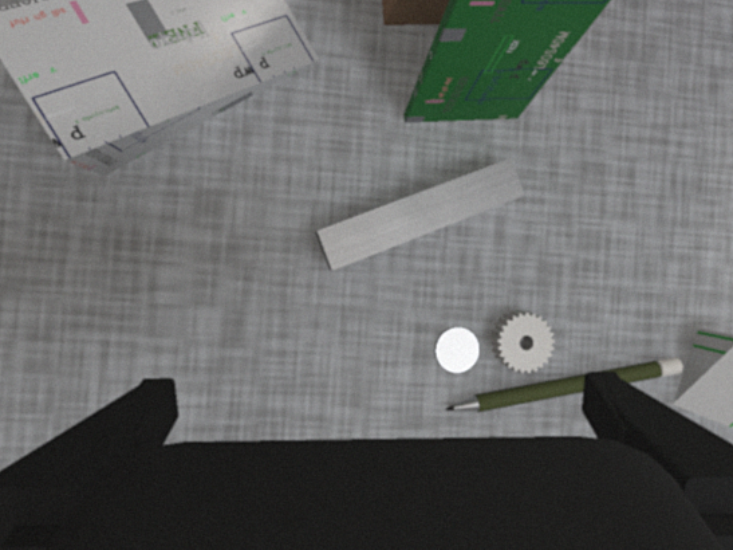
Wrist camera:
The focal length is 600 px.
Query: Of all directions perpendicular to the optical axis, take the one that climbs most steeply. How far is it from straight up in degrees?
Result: 80
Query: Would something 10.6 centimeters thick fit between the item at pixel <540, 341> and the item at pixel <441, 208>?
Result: no
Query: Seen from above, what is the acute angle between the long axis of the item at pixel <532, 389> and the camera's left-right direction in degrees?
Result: 8
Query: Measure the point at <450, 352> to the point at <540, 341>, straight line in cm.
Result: 4.3
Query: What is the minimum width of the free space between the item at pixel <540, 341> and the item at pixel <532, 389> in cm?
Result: 0.8
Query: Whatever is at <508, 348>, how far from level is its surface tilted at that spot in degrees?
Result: 1
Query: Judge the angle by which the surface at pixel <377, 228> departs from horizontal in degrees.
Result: 0
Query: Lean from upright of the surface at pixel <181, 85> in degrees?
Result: 64
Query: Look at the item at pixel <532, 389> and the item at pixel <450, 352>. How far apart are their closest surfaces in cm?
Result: 1.2
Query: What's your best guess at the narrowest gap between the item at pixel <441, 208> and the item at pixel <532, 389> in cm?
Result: 8.1
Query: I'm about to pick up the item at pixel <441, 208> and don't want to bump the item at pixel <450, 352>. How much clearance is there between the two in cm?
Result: 4.8
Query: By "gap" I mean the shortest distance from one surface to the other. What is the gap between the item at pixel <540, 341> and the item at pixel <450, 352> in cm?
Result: 0.6
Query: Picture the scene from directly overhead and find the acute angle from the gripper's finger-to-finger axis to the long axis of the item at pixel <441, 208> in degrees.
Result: 20
